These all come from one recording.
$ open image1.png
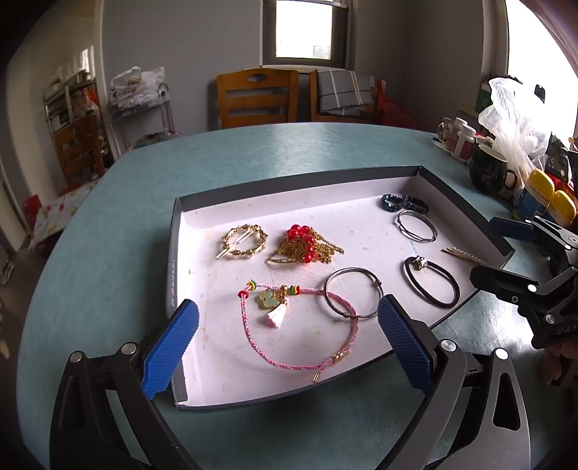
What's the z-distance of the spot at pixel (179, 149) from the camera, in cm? approximately 38.3 centimetres
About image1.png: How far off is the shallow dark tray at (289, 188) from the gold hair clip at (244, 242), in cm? approximately 6.7 centimetres
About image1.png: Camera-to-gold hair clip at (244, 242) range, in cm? approximately 19.7 centimetres
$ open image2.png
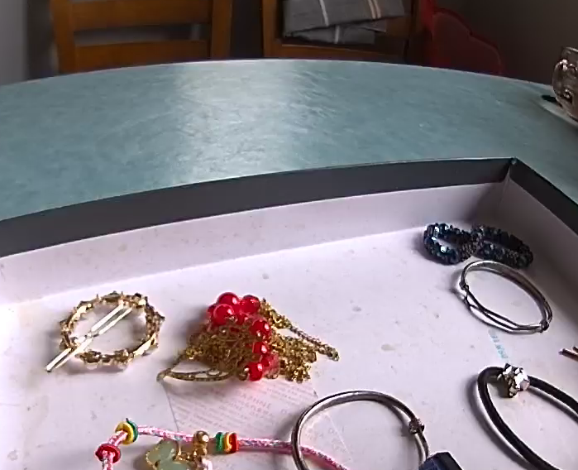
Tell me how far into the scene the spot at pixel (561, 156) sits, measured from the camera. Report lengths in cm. approximately 43.3 centimetres
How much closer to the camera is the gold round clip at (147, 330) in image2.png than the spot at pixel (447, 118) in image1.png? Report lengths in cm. 24.2 centimetres
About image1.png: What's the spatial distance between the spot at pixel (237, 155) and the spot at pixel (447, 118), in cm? approximately 55.7 centimetres
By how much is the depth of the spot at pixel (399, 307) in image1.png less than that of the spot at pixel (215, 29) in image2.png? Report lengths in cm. 101.7 centimetres
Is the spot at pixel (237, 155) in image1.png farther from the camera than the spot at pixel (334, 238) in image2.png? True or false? true
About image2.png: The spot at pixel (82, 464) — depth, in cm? approximately 13.6 centimetres
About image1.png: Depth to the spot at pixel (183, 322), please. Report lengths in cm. approximately 9.1 centimetres
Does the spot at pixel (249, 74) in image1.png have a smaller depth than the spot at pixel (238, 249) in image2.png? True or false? false
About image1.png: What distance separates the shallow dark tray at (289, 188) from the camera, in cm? approximately 21.3 centimetres
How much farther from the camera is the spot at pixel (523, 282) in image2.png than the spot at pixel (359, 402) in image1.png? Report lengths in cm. 14.1 centimetres
